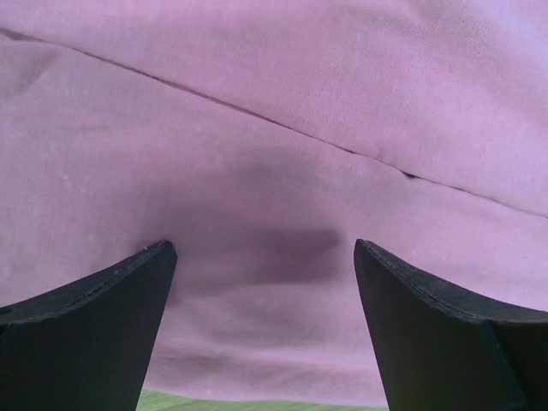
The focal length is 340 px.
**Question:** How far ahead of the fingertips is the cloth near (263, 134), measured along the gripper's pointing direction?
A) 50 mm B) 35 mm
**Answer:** B) 35 mm

